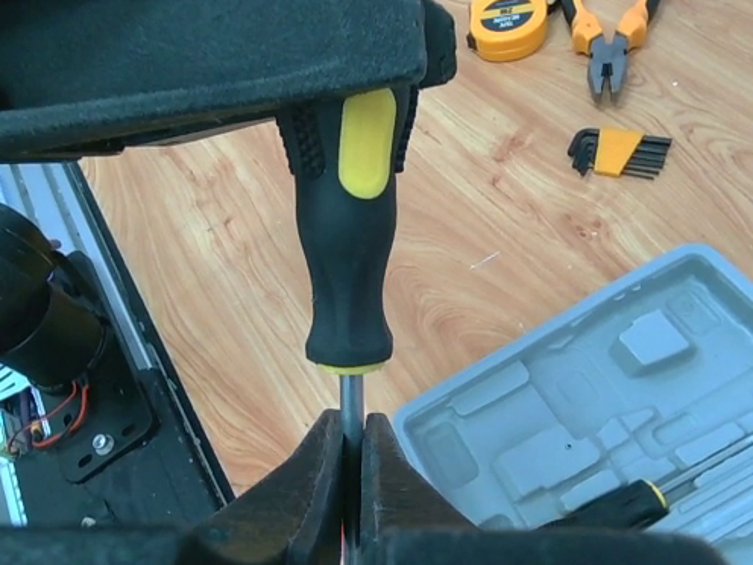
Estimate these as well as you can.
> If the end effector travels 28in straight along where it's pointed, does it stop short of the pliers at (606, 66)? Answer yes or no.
no
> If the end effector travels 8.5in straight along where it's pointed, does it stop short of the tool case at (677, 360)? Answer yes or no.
no
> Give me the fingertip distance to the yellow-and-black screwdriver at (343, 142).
approx. 75mm
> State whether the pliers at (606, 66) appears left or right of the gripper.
right
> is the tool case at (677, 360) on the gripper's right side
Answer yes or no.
yes
